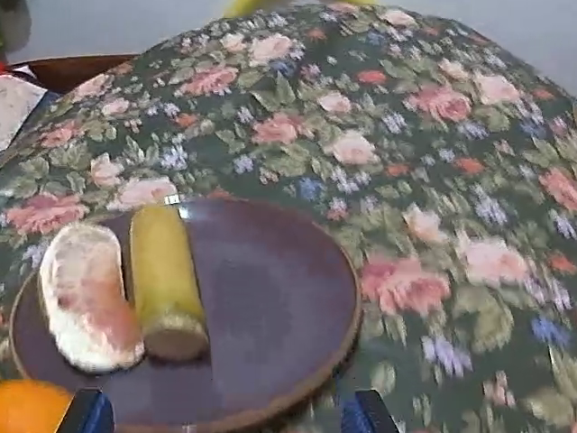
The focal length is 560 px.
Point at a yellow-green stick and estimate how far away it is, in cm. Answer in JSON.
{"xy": [164, 280], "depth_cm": 28.9}
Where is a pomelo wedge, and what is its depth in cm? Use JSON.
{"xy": [86, 303], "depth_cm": 29.8}
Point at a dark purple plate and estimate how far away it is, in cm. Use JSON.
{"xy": [286, 303], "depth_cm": 30.7}
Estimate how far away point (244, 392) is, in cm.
25.9
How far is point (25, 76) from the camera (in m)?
1.014
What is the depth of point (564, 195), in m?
0.399
